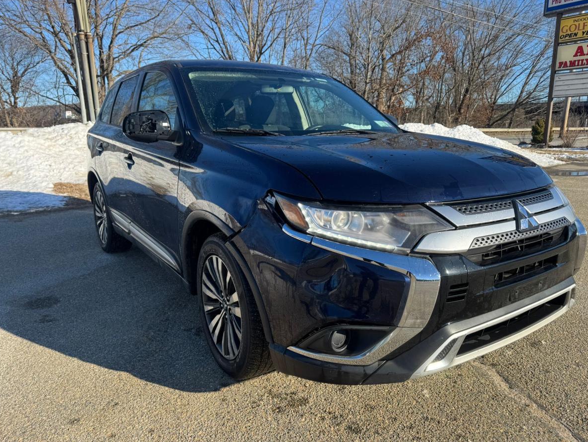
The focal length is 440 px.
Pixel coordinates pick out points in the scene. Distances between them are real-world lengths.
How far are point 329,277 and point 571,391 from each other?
1622mm

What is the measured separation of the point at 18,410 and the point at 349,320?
74.0 inches

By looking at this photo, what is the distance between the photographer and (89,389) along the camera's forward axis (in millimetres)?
2527

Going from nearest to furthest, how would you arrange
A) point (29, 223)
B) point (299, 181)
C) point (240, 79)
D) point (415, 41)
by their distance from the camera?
point (299, 181) → point (240, 79) → point (29, 223) → point (415, 41)

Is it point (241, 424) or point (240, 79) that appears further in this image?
point (240, 79)

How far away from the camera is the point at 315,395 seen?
2.44 m

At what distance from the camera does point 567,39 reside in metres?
20.1

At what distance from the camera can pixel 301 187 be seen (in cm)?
196

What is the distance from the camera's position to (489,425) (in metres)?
2.15

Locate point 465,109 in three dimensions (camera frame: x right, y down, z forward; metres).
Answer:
(14.93, -9.66, 38.29)

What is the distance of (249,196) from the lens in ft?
7.02

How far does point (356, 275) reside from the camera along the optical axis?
1804 millimetres

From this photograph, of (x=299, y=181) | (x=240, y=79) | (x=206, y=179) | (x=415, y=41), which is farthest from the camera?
(x=415, y=41)

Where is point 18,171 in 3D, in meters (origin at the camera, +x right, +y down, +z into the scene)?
(-6.00, -1.08, 9.76)

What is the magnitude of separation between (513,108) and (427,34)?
15519mm

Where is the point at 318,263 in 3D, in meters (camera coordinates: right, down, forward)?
(0.10, 0.18, 1.85)

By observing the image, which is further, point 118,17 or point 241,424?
point 118,17

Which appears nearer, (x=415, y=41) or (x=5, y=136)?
(x=5, y=136)

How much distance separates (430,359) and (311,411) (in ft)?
2.47

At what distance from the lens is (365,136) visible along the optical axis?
300cm

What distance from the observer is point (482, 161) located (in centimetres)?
234

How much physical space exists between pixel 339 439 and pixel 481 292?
3.15 ft

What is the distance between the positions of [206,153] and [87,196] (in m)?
7.31
